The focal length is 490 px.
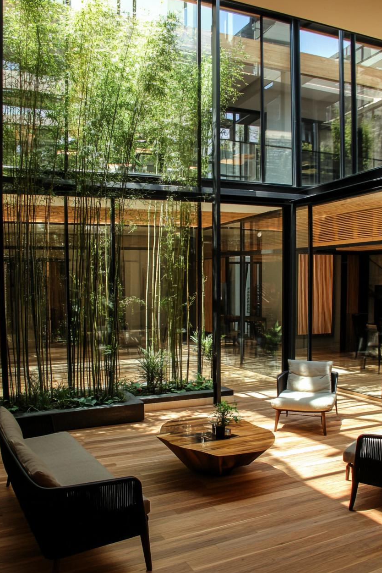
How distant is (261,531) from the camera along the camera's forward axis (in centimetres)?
334

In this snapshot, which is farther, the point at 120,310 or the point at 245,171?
the point at 245,171

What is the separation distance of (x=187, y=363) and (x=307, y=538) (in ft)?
12.7

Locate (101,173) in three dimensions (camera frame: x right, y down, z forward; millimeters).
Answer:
(-1133, -1434, 6203)

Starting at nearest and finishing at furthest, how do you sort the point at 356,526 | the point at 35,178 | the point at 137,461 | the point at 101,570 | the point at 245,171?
the point at 101,570 < the point at 356,526 < the point at 137,461 < the point at 35,178 < the point at 245,171

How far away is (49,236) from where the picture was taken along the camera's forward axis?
20.0 feet

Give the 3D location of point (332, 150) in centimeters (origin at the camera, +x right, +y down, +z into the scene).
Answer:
(223, -215, 771)

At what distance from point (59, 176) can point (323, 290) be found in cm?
434

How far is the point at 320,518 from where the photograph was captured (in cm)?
353

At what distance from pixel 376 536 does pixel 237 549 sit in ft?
3.16

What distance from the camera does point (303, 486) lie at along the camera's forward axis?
162 inches

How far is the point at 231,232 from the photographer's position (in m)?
8.03

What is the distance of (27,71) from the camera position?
578cm

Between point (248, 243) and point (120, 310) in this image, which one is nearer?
point (120, 310)

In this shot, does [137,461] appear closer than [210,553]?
No

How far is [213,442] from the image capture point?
4.29 metres

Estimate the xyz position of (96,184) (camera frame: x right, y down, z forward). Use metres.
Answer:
(-1.20, -1.30, 6.21)

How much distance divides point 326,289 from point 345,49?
3738 mm

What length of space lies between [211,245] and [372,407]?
10.6ft

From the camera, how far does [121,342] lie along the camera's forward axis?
264 inches

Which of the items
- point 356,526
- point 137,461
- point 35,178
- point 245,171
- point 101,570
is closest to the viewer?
point 101,570

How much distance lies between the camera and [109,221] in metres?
6.39

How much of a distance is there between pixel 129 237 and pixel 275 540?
4.44 m
